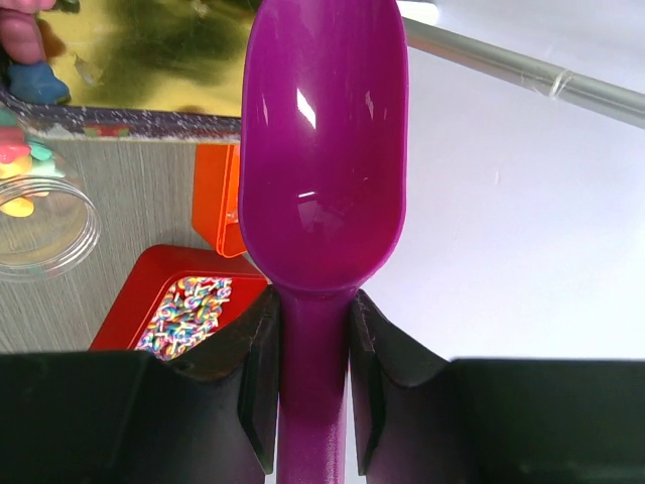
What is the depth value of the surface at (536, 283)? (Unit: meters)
I'd estimate 0.590 m.
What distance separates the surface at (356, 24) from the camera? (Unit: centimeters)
Close to 11.8 cm.
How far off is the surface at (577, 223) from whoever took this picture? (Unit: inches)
Estimated at 20.6 in.
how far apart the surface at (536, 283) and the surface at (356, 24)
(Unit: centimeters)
Straight line: 58.0 cm.
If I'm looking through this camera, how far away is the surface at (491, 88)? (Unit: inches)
That's 21.1 in.
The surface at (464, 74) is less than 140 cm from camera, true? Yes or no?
yes
